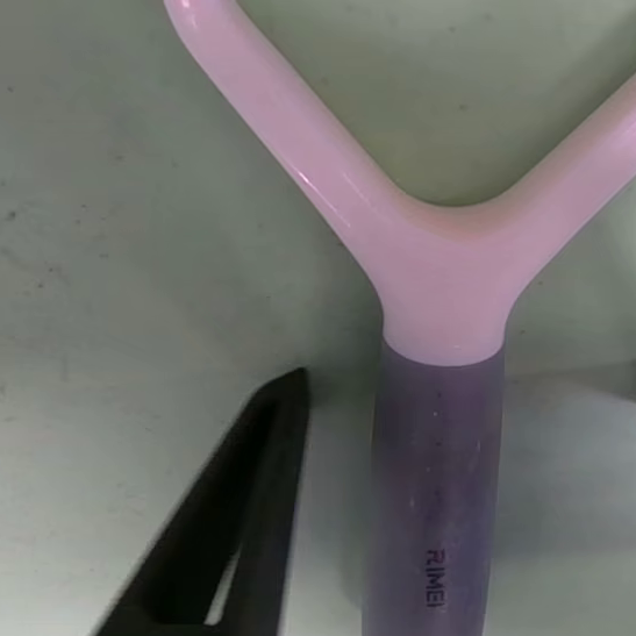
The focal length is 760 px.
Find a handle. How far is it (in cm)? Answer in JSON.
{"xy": [438, 402], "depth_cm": 10.7}
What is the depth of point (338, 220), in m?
0.10
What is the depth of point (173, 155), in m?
0.10
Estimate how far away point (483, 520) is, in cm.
12.3
